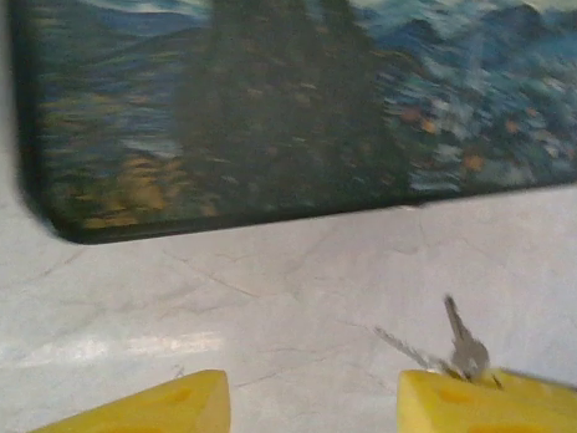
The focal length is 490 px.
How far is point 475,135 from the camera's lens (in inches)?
6.90

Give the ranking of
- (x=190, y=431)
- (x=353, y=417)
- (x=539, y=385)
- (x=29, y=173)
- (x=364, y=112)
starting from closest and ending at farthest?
1. (x=190, y=431)
2. (x=29, y=173)
3. (x=364, y=112)
4. (x=539, y=385)
5. (x=353, y=417)

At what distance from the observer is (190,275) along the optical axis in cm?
22.5

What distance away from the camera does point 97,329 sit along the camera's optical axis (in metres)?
0.21

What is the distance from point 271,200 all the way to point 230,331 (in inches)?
5.02

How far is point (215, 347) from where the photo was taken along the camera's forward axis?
0.794ft

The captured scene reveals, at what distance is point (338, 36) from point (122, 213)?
0.07 meters

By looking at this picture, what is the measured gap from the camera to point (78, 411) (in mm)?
212

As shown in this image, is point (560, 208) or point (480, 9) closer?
point (480, 9)

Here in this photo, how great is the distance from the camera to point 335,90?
13.7cm

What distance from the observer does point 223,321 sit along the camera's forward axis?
240 millimetres

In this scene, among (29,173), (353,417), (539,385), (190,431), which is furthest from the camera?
(353,417)

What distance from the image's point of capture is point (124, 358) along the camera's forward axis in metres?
0.22

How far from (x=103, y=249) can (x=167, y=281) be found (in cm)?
3.2

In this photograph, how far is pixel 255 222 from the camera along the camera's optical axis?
0.14 m

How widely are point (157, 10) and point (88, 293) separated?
0.13 m

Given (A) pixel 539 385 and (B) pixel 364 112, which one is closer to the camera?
(B) pixel 364 112

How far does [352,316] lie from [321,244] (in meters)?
0.06

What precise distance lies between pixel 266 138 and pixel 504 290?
0.31 m

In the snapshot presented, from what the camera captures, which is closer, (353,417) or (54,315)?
(54,315)

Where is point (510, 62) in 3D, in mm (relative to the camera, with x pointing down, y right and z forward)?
(-57, 82, 175)

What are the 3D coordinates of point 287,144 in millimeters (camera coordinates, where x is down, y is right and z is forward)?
(-19, 0, 133)

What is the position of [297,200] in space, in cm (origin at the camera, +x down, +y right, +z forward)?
(-0.4, 0.3, 14.0)
